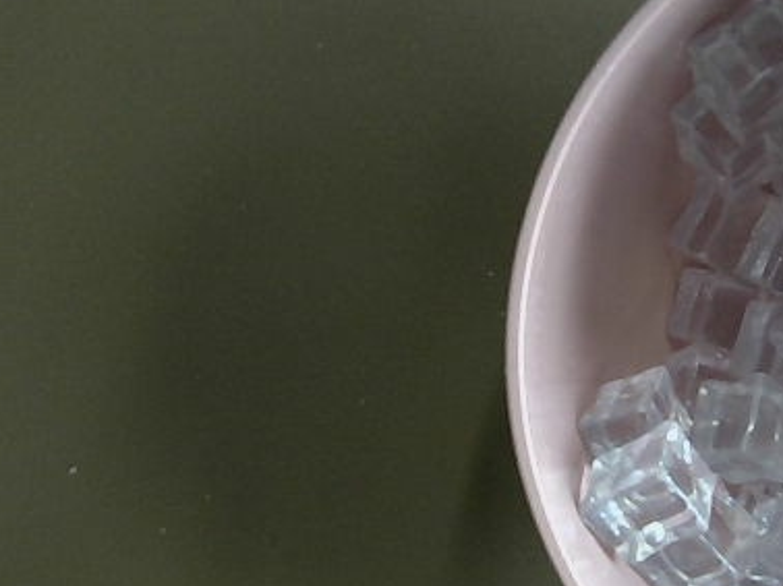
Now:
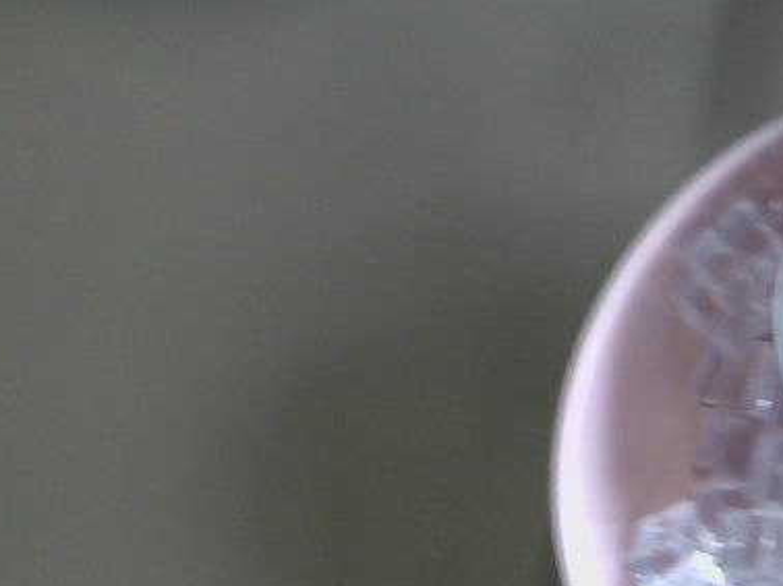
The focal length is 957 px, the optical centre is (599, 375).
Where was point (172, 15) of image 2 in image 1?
out of view
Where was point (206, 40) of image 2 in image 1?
out of view
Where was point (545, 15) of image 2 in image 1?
out of view
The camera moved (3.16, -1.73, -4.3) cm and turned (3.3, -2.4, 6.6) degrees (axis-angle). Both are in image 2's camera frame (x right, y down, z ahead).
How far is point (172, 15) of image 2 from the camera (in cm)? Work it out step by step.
Same point in image 1: out of view, so can't triangulate
Depth by eye ≈ 33.5 cm
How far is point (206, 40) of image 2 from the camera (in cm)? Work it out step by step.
Same point in image 1: out of view, so can't triangulate
Depth by eye ≈ 33.5 cm
